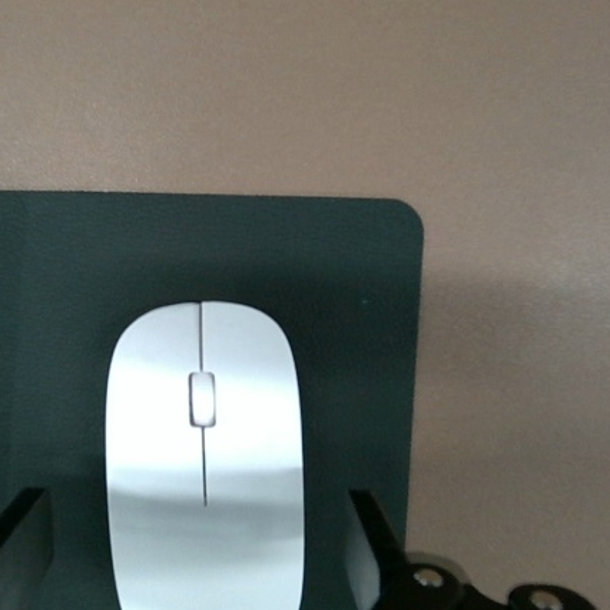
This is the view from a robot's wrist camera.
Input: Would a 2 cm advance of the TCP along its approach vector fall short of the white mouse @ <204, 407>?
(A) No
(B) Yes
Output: A
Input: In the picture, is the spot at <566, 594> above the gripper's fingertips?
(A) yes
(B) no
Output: B
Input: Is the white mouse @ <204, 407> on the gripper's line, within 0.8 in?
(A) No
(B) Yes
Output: A
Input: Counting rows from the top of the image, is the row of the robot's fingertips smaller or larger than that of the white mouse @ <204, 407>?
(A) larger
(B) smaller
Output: A
